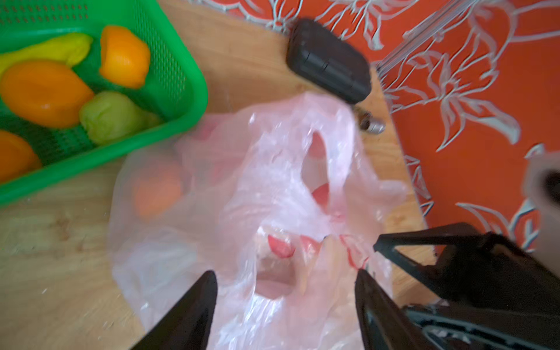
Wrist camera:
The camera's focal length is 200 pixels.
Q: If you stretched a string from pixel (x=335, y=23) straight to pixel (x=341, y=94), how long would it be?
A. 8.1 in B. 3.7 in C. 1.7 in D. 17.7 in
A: A.
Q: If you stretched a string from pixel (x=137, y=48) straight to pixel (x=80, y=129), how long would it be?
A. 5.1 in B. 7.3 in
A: A.
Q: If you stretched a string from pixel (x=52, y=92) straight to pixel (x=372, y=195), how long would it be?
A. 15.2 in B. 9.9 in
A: A.
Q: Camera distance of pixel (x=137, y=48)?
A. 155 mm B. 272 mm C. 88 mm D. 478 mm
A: B.
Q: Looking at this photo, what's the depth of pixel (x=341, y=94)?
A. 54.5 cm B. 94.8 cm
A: A.
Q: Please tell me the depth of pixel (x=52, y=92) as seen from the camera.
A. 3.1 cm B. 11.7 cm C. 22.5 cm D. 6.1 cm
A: C.
